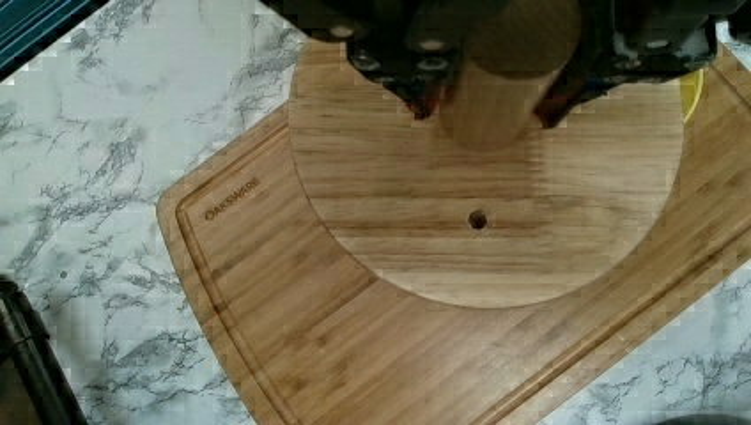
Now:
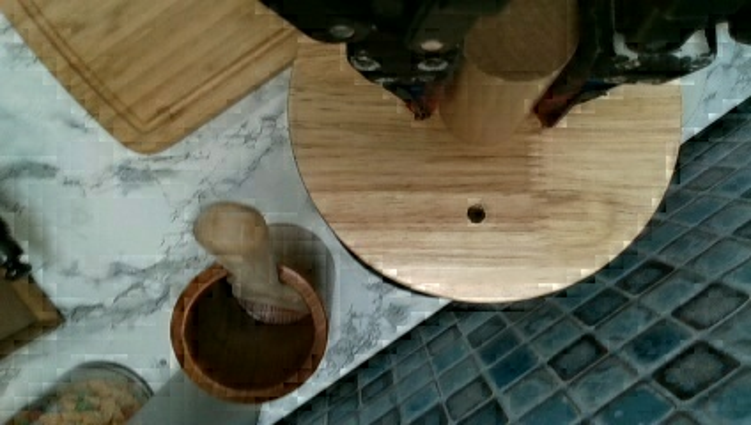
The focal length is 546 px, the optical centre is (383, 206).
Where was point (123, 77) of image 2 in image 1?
out of view
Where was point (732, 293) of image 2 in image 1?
out of view
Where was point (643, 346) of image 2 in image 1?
out of view
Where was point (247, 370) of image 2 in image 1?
out of view
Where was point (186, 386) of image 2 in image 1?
out of view
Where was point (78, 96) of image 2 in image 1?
out of view
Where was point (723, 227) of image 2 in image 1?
out of view
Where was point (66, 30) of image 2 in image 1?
[286, 391]
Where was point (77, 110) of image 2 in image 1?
out of view
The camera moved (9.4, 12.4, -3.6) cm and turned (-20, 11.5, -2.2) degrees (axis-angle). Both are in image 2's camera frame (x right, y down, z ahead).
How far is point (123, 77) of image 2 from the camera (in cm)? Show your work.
Match in image 1: out of view, so can't triangulate
Estimated depth ≈ 42.2 cm
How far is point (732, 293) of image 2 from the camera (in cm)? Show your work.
Match in image 1: out of view, so can't triangulate
Estimated depth ≈ 28.2 cm
